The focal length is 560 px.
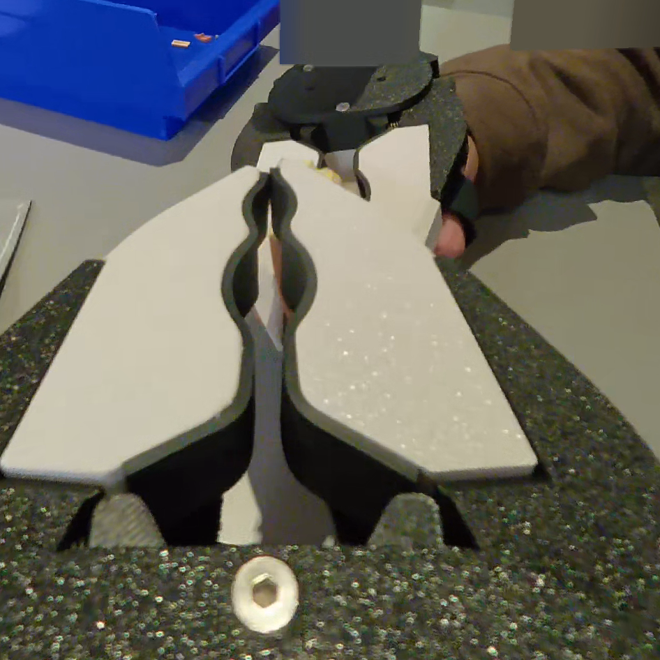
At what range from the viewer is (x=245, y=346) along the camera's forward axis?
81 mm

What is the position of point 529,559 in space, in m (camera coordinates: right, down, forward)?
(0.019, 0.021, 0.065)

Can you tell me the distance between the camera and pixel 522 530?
0.067 metres

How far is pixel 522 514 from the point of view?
68mm

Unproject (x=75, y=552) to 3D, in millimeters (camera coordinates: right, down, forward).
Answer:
(-25, 20, 56)

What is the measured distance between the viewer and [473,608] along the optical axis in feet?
0.187

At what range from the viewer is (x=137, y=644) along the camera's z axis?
0.171 ft

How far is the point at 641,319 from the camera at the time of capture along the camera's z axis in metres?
0.334

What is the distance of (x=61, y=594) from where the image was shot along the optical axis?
0.054 meters

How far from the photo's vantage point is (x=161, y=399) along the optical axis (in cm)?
7.4

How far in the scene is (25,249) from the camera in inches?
11.87
